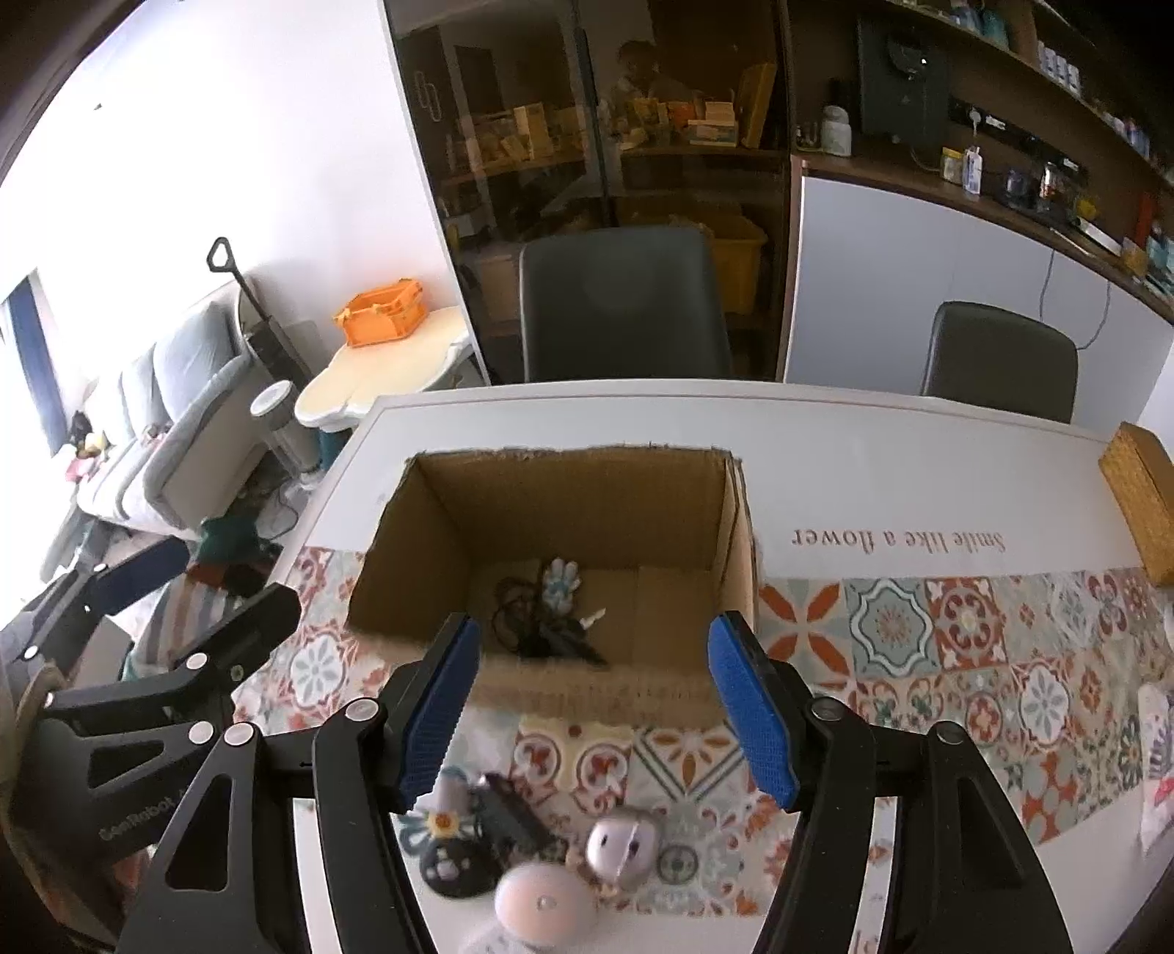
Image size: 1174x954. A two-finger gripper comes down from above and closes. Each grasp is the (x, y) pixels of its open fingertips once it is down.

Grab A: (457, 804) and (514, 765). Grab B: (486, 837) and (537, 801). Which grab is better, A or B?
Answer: B

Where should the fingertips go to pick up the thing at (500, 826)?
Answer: [[484, 837], [539, 798]]

